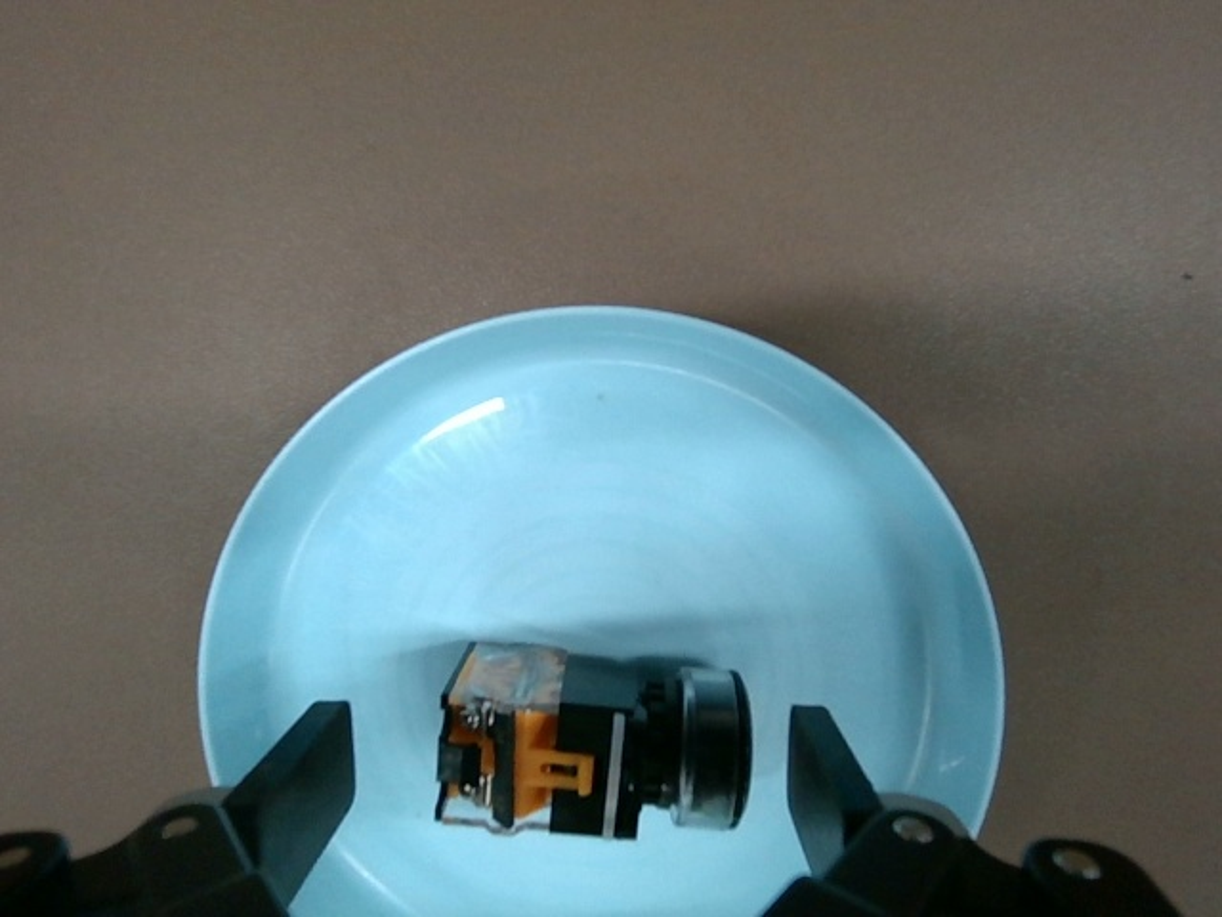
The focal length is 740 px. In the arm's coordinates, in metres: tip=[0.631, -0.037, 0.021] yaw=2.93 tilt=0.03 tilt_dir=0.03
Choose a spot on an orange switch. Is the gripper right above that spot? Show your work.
Orange switch: at (592, 761)
Going straight down, the gripper lands at: (570, 746)
Offset right in the picture ≈ 0.006 m
Offset up in the picture ≈ 0.001 m
Picture right, in the arm's axes = (cos(yaw), sin(yaw)) = (cos(2.93), sin(2.93)) = (-0.978, 0.210)
Picture up, in the arm's axes = (-sin(yaw), cos(yaw)) = (-0.210, -0.978)
Move = offset right * picture right + offset up * picture up = 0.006 * (-0.978, 0.210) + 0.001 * (-0.210, -0.978) = (-0.006, 0.000) m
Goal = tip + move = (0.631, -0.037) + (-0.006, 0.000) = (0.625, -0.037) m
Distance to move = sqrt((-0.006)^2 + 0.000^2) = 0.006 m
Lined up (within 0.02 m)? 0.006 < 0.02, so yes
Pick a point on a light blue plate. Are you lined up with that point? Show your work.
Light blue plate: at (573, 459)
Going straight down, the gripper lands at: (570, 746)
Offset right in the picture ≈ 0.001 m
Offset up in the picture ≈ 0.063 m
Picture right, in the arm's axes = (cos(yaw), sin(yaw)) = (cos(2.93), sin(2.93)) = (-0.978, 0.210)
Picture up, in the arm's axes = (-sin(yaw), cos(yaw)) = (-0.210, -0.978)
Move = offset right * picture right + offset up * picture up = 0.001 * (-0.978, 0.210) + 0.063 * (-0.210, -0.978) = (-0.014, -0.061) m
Goal = tip + move = (0.631, -0.037) + (-0.014, -0.061) = (0.617, -0.098) m
Distance to move = sqrt((-0.014)^2 + (-0.061)^2) = 0.063 m
Lined up (within 0.02 m)? 0.063 >= 0.02, so no
